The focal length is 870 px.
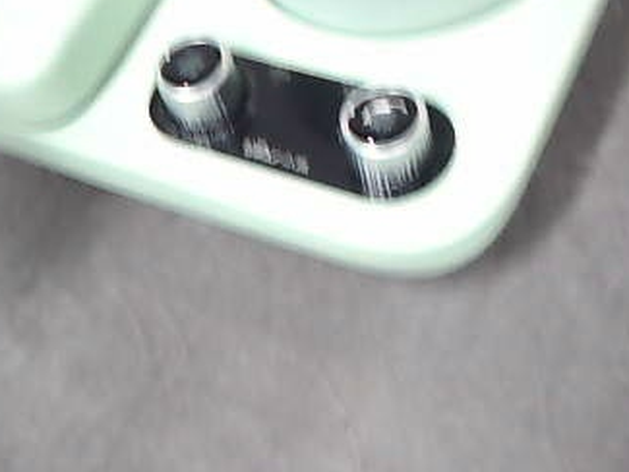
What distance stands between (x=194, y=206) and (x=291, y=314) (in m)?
0.063

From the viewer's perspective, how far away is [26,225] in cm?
43.3

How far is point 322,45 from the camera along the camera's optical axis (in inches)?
14.89

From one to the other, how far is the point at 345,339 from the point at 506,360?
2.61 inches

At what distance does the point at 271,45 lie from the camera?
383 mm

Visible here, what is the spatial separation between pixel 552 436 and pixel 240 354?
132mm

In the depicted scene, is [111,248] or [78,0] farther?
[111,248]

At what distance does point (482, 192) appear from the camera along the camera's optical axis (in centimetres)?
33.0

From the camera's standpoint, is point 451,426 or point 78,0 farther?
point 78,0

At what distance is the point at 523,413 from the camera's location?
34.1 centimetres

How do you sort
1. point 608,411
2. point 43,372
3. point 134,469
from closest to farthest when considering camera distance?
point 608,411 < point 134,469 < point 43,372

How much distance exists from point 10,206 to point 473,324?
23.9 cm

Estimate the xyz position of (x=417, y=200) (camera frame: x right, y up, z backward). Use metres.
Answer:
(0.038, 0.013, -0.332)

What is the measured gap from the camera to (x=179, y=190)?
1.193 feet

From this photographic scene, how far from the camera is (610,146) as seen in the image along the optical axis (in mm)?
394

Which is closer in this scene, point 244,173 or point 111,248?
point 244,173

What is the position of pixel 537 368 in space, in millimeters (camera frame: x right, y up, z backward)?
(88, -53, -348)

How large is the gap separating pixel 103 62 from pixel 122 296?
10.5 cm

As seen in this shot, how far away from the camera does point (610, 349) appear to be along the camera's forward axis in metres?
0.347

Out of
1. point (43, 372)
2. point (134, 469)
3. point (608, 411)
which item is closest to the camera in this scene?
point (608, 411)

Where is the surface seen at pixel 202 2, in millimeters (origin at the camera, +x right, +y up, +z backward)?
(-51, 104, -402)

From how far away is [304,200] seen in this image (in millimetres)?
342

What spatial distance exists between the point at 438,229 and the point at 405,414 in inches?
3.07
